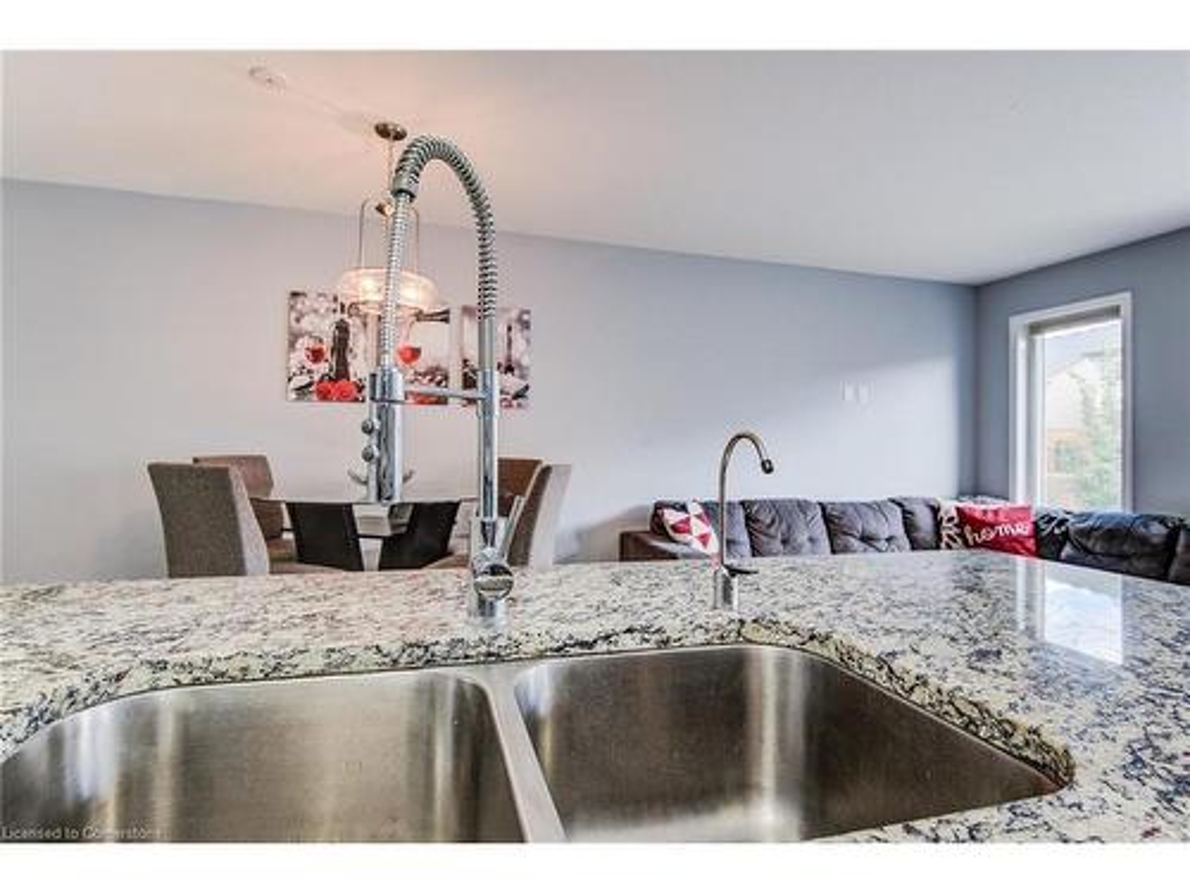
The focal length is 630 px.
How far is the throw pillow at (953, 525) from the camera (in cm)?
418.8
